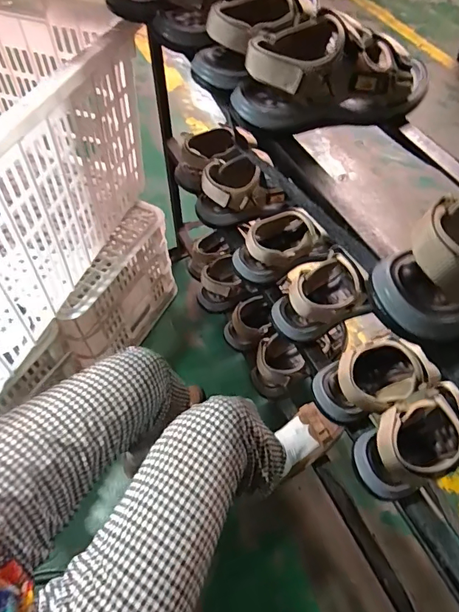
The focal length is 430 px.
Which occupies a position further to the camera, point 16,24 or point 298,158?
point 16,24

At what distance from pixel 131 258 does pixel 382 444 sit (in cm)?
64.2

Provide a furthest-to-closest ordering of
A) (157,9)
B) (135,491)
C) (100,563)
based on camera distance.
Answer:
(157,9) > (135,491) > (100,563)

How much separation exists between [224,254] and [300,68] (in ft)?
1.997

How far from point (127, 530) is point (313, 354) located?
386 mm

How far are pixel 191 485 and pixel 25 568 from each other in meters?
0.175

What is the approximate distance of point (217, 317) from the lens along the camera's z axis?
1.161 meters

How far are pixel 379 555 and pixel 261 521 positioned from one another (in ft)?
0.760

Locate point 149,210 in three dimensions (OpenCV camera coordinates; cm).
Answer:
(-18.4, -22.6, 101.8)

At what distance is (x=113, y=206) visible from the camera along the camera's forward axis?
0.968 metres

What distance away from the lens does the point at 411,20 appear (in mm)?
2227

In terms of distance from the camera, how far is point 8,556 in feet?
1.444

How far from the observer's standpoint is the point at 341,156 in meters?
1.566

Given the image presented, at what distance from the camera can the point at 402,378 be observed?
2.105 feet

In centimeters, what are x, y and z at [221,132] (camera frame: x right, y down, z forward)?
(-1.5, -35.0, 85.4)

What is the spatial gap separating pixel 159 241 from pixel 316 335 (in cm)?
49.3

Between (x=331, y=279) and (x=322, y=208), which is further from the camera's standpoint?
(x=331, y=279)

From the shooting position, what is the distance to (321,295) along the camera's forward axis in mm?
719

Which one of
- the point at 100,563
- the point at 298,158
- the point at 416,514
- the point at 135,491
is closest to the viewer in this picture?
the point at 100,563

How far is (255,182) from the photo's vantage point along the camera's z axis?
2.533 ft

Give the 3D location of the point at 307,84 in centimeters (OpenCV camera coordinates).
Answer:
(8.8, -25.1, 47.0)

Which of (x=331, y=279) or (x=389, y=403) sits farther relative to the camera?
(x=331, y=279)

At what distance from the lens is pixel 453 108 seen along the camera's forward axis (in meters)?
1.768
